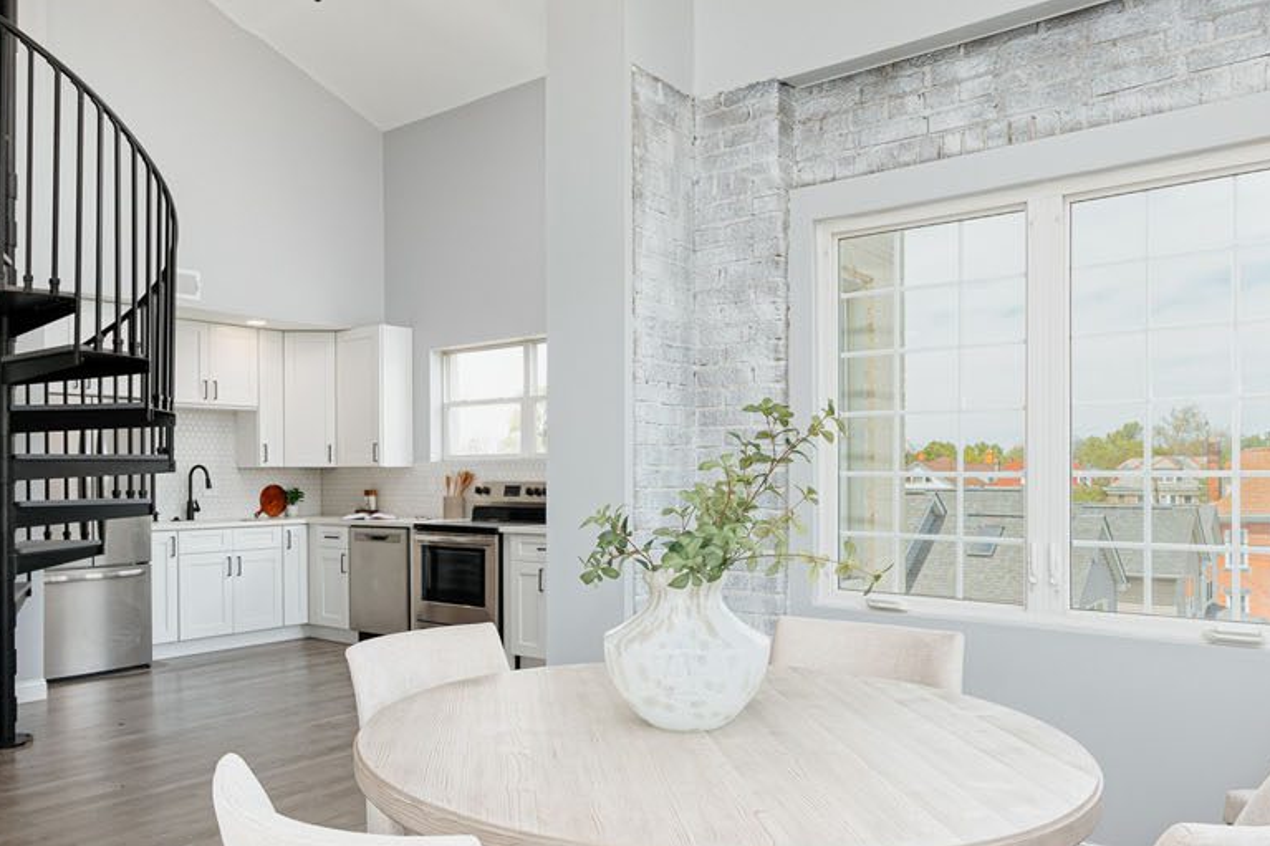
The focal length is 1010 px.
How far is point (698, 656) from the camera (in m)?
1.754
